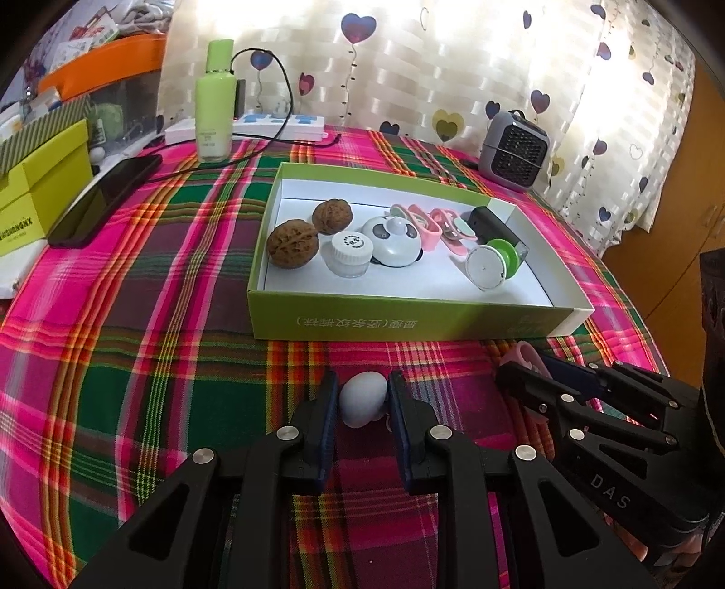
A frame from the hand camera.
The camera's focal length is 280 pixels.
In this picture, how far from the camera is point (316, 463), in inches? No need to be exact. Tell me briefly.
Roughly 3 in from the viewpoint.
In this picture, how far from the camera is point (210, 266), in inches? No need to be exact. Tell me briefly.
Roughly 6 in from the viewpoint.
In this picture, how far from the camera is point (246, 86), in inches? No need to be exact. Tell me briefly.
Roughly 15 in from the viewpoint.
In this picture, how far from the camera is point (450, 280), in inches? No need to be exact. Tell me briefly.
Roughly 8 in from the viewpoint.
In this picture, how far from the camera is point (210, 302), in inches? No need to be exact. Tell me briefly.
Roughly 6 in from the viewpoint.
